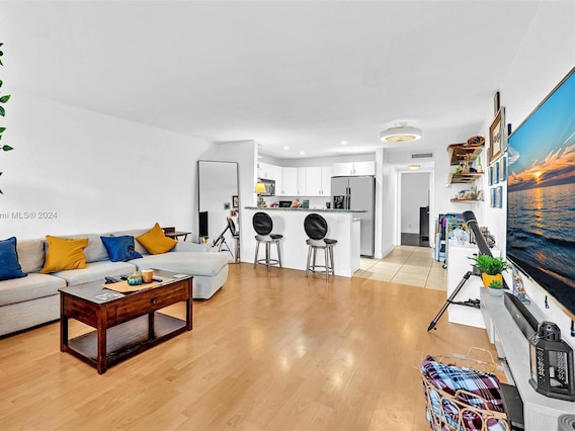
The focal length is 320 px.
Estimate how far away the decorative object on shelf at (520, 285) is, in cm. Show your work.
Edge pixels: (513, 268), (525, 304)
True size ~ 25.5 cm
Size in the image = sqrt((525 - 513)**2 + (304 - 268)**2) = 38 px
Distance = focal length * true size / size in the image = 320 * 25.5 / 38 = 214.7 cm
